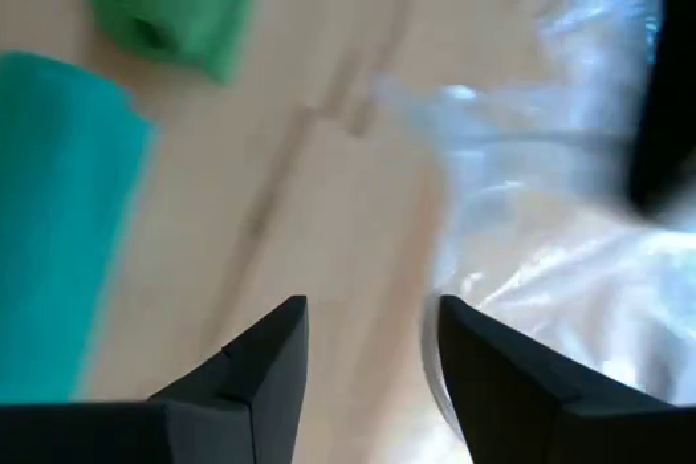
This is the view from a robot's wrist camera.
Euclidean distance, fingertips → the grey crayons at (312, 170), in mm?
I don't see any grey crayons in this image.
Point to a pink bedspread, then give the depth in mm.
I can't see the pink bedspread here.
how far the bag at (566, 239) from gripper fingers
(Unit: mm)
That's about 302 mm.
